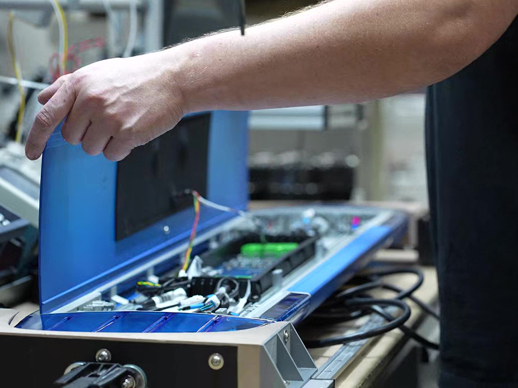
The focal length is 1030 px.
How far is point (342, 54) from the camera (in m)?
1.39
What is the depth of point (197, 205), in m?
2.02
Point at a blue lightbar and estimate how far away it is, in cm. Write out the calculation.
Location: (138, 322)
Opposite edges: (20, 322), (271, 322)
Span in pixels = 271 − 20 = 251 px
Physical span ≈ 34.9 cm
Distance = focal length × physical span ÷ span in pixels = 1030 × 34.9 ÷ 251 = 143.2 cm
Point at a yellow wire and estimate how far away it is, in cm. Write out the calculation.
Location: (17, 78)
Opposite edges: (10, 12), (20, 142)
Span in pixels = √((20 − 10)² + (142 − 12)²) = 130 px
Physical span ≈ 25.9 cm
Distance = focal length × physical span ÷ span in pixels = 1030 × 25.9 ÷ 130 = 205.2 cm
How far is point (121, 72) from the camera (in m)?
1.43
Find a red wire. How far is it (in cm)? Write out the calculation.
Location: (192, 231)
Opposite edges: (186, 269), (198, 193)
Span in pixels = √((198 − 186)² + (269 − 193)²) = 77 px
Physical span ≈ 14.8 cm
Distance = focal length × physical span ÷ span in pixels = 1030 × 14.8 ÷ 77 = 198.0 cm
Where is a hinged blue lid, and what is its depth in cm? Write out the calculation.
Location: (95, 212)
Opposite edges: (39, 252), (246, 148)
Span in pixels = √((246 − 39)² + (252 − 148)²) = 232 px
Physical span ≈ 37.0 cm
Distance = focal length × physical span ÷ span in pixels = 1030 × 37.0 ÷ 232 = 164.3 cm
